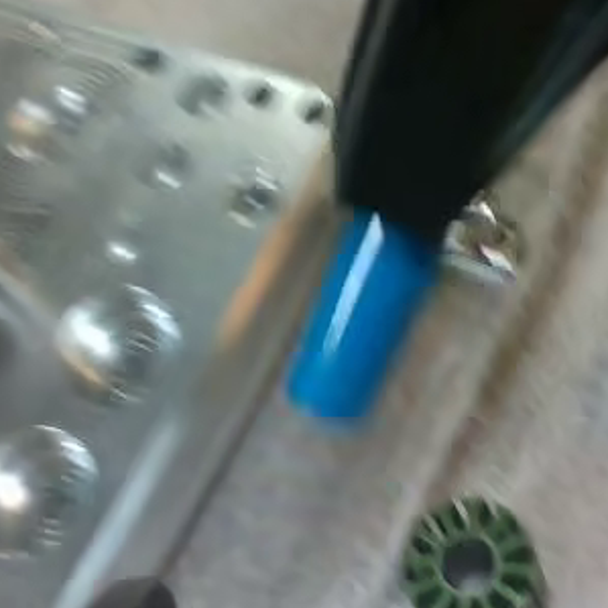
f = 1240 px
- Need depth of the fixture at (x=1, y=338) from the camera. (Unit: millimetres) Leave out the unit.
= 390
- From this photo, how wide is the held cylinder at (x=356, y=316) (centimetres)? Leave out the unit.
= 1.5
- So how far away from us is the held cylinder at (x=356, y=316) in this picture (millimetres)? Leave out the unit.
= 198
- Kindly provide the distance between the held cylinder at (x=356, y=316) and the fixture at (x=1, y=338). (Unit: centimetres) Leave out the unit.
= 22.6
